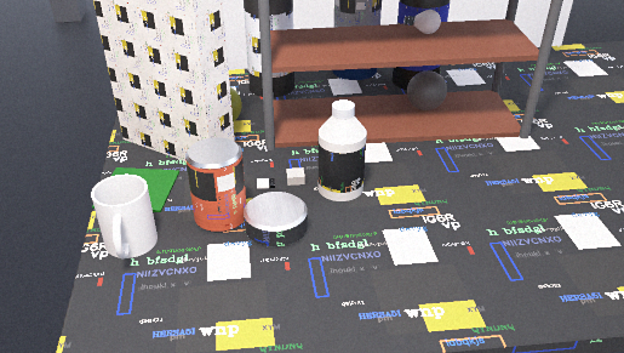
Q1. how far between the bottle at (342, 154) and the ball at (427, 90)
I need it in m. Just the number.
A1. 0.278

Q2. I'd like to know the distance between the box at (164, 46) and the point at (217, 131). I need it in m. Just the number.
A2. 0.146

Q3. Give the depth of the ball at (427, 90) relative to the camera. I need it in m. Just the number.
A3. 1.032

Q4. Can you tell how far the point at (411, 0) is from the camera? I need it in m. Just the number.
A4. 1.073

